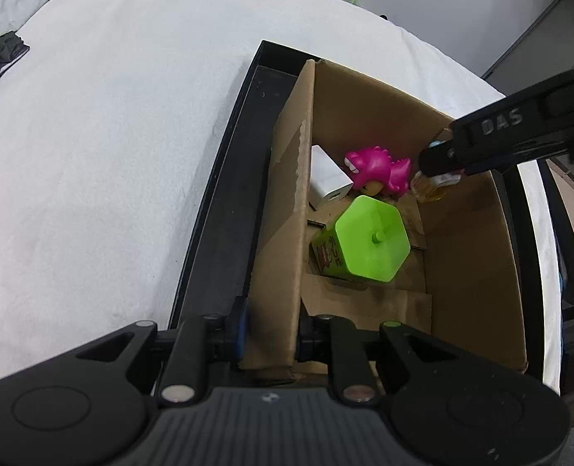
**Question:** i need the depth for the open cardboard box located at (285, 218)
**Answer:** roughly 147mm

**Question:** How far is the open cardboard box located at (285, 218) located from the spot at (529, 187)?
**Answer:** roughly 512mm

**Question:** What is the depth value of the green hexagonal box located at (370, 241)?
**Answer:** roughly 195mm

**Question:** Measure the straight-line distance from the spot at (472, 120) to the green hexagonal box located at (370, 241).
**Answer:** roughly 102mm

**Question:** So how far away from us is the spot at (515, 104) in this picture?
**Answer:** roughly 92mm

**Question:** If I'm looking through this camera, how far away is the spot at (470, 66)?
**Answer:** roughly 1306mm

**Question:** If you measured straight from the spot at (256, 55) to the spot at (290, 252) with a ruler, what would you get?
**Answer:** roughly 244mm

